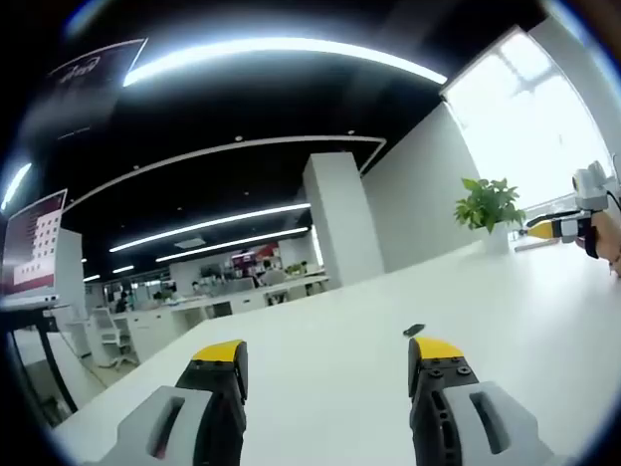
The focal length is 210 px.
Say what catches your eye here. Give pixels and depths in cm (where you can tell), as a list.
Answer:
- bright window [536, 125]
- square white pillar [342, 218]: 293.0 cm

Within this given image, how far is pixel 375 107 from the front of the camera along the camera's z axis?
223.5cm

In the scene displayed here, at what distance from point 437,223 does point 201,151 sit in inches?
127.87

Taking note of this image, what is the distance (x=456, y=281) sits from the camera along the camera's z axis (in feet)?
1.635

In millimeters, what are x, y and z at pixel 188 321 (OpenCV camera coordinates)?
(-1601, 1106, 2229)

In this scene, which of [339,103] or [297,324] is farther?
[339,103]

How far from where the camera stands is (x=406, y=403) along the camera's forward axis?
0.131 m

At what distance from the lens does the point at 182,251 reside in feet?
15.134

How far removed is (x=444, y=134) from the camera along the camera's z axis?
205.6 centimetres

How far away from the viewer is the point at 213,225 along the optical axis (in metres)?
4.539

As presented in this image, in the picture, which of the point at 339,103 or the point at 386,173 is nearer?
the point at 339,103

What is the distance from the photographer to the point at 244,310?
2.156m

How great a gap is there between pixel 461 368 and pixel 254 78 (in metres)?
2.251

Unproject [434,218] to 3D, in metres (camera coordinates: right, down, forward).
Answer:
(1.688, -0.219, 2.528)

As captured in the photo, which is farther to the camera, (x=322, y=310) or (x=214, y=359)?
(x=322, y=310)

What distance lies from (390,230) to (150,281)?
5941mm

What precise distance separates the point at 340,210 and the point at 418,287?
94.61 inches

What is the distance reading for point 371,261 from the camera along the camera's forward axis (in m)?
2.888
